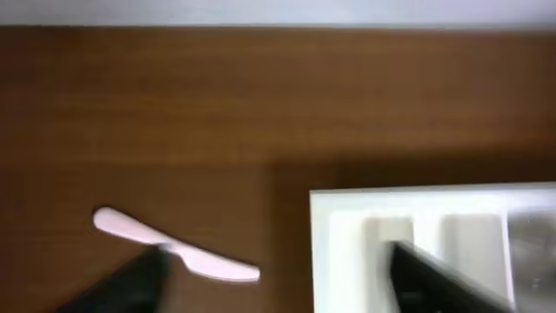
### depth check: the spot at [466, 54] vs the spot at [319, 298], which is farther
the spot at [466, 54]

### Work out how far the knife located at [174, 248] is from the camera's viewpoint. A rough figure will do.
11 inches

### For this image, determine the depth of the spot at [131, 216]. A rough figure will do.
11 inches

### What's the depth to the spot at [175, 280]? A rough figure will do.
11 inches

### Depth reading at the spot at [168, 81]? A rough figure will do.
12 inches

### Is the spot at [156, 51] less than 5 inches out from the lens? (Y/N)
N

### distance from the spot at [131, 216] to the spot at [175, 280]? A rough figure will do.
3 inches

